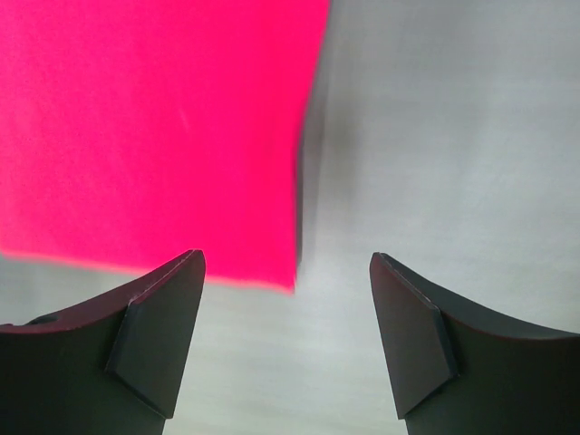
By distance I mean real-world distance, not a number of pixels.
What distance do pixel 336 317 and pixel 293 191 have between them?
0.325 ft

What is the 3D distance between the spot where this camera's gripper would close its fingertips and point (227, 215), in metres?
0.10

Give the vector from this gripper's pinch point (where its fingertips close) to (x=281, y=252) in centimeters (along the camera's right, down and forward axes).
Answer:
(-0.4, 0.6, 9.2)

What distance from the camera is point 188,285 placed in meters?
0.13

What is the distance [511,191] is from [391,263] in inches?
5.20

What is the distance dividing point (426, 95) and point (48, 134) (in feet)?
0.84

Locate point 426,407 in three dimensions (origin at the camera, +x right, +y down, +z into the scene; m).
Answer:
(0.035, 0.049, 0.090)

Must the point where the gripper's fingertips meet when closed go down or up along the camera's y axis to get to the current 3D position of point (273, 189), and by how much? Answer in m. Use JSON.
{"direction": "up", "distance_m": 0.036}

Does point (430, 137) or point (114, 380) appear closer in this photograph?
point (114, 380)

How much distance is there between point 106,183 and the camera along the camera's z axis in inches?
9.99

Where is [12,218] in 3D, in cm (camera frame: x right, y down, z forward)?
(-22.2, 0.1, 27.9)

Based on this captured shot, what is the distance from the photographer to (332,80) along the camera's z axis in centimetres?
21.3

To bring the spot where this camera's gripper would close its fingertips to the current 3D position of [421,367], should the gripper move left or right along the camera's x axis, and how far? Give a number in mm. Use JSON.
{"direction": "right", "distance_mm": 37}

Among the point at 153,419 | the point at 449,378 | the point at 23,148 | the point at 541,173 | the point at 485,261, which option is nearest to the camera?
the point at 449,378

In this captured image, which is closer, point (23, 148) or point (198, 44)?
point (198, 44)

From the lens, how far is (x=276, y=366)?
280mm

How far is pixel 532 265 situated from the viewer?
0.733 ft

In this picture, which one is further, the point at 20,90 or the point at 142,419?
the point at 20,90

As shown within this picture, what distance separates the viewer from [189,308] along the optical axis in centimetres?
13.3

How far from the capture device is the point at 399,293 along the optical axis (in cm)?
11.3

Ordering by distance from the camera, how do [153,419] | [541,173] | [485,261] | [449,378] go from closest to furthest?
[449,378] < [153,419] < [541,173] < [485,261]

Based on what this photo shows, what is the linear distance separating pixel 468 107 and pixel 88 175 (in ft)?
0.84

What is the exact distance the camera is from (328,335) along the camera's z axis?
264 mm

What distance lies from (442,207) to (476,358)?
171mm

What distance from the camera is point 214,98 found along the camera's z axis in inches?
8.65

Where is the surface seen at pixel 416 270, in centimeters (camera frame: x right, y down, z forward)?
(8.4, 3.6, 23.7)
